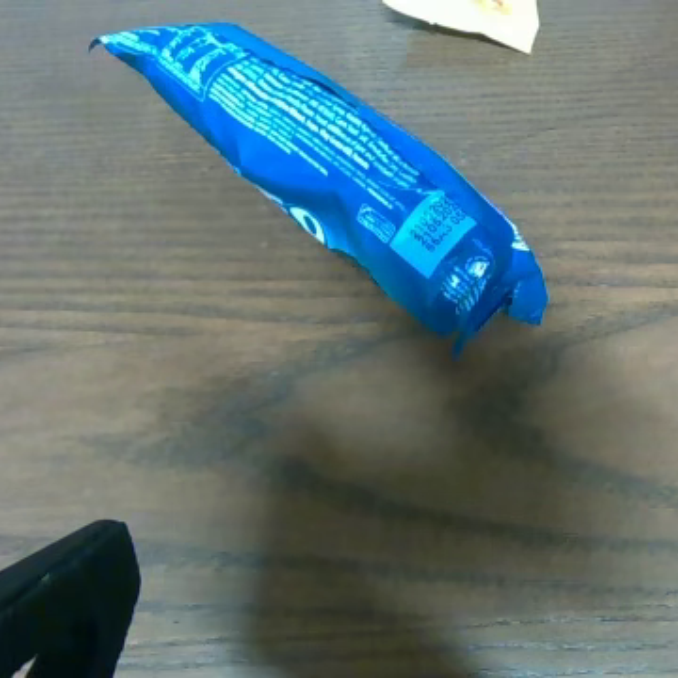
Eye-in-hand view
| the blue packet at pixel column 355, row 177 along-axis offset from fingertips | 123 millimetres |
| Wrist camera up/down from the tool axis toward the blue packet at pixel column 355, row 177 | up |
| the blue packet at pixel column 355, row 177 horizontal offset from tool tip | left by 17 millimetres |
